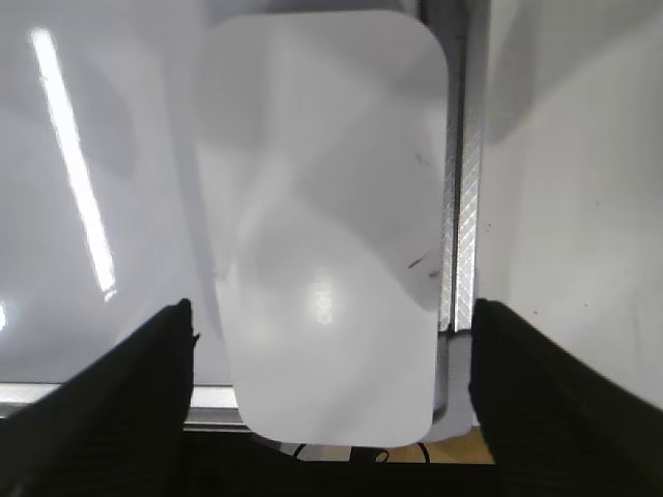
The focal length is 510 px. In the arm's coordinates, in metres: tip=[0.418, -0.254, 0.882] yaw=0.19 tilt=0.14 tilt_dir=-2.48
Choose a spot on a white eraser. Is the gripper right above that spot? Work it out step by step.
White eraser: pixel (325, 228)
Where the gripper would land: (335, 296)
Error right in the image ≈ -0.002 m
Error up in the image ≈ 0.019 m
Image right, in the arm's axes = (cos(yaw), sin(yaw)) = (cos(0.19), sin(0.19)) = (0.982, 0.189)
Image up, in the arm's axes = (-sin(yaw), cos(yaw)) = (-0.189, 0.982)
Move = error right × image right + error up × image up = -0.002 × (0.982, 0.189) + 0.019 × (-0.189, 0.982) = (-0.006, 0.018) m
Target = tip + move = (0.418, -0.254) + (-0.006, 0.018) = (0.412, -0.236) m
Distance to move = √((-0.006)² + 0.018²) = 0.019 m
Lined up (within 0.02 m)? 0.019 < 0.02, so yes
